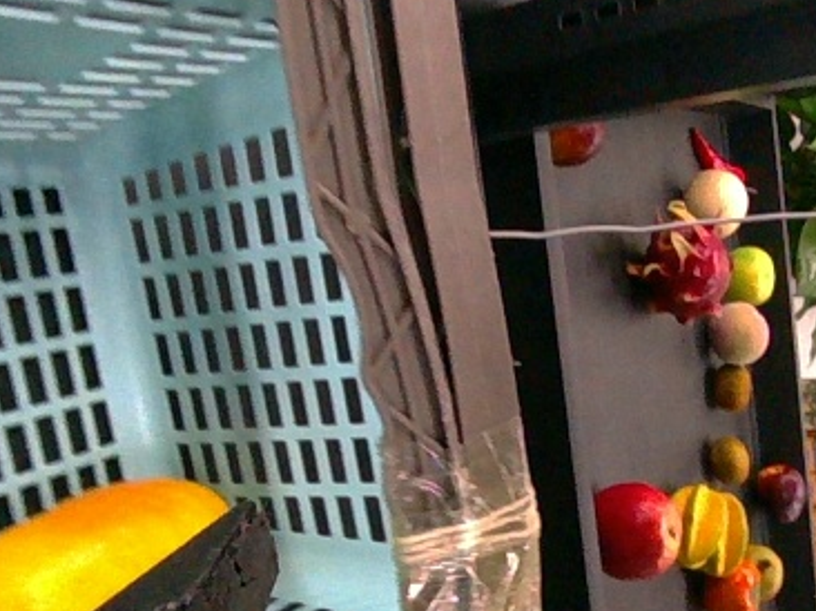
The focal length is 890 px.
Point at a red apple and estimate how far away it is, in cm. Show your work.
Pixel: (638, 520)
Endpoints: (638, 482), (638, 578)
Apparent size = 578 - 482 = 96 px
Real size ≈ 9.3 cm
Distance from the camera = focal length · real size / apparent size = 890 · 9.3 / 96 = 86.2 cm
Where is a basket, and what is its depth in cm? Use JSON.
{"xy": [88, 293], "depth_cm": 41.5}
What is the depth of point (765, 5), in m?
0.507
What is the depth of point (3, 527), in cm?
38.1
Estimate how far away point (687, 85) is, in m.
0.571
